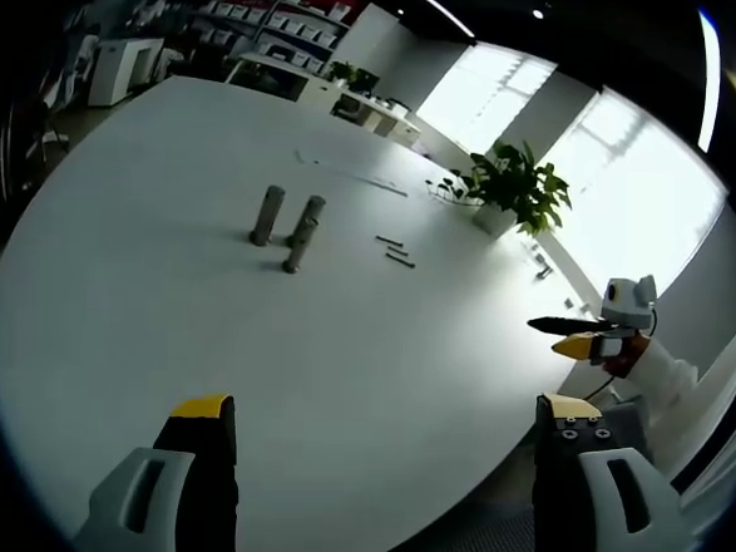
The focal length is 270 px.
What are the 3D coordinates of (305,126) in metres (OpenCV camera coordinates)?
(-0.187, -0.437, 0.672)

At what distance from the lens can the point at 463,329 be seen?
1.218 ft

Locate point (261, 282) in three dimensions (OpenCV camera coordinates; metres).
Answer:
(-0.104, 0.006, 0.244)

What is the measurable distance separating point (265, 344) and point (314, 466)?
0.345ft

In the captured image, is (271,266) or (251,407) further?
(271,266)

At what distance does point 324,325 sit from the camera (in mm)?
250

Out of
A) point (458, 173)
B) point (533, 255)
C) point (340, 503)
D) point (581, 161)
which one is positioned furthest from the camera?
point (581, 161)

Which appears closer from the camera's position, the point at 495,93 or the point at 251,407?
the point at 251,407

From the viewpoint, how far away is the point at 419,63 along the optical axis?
374.6 cm

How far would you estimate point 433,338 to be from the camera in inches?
12.66

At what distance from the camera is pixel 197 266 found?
0.21 meters

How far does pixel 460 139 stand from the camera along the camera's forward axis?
3.10 m

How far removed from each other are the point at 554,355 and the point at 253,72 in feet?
16.86

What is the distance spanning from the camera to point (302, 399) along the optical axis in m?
0.19

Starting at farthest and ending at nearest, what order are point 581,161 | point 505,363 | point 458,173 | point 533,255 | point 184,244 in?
point 581,161
point 533,255
point 458,173
point 505,363
point 184,244

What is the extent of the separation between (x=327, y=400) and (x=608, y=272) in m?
2.52

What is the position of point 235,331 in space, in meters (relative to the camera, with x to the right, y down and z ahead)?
(-0.110, 0.045, 0.196)

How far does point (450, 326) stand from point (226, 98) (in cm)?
82.7

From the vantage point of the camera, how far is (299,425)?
17.1 cm

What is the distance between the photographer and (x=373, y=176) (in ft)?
2.05

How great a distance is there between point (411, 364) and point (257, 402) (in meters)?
0.17

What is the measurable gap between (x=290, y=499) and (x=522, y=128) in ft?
10.85

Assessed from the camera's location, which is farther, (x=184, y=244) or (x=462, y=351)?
(x=462, y=351)
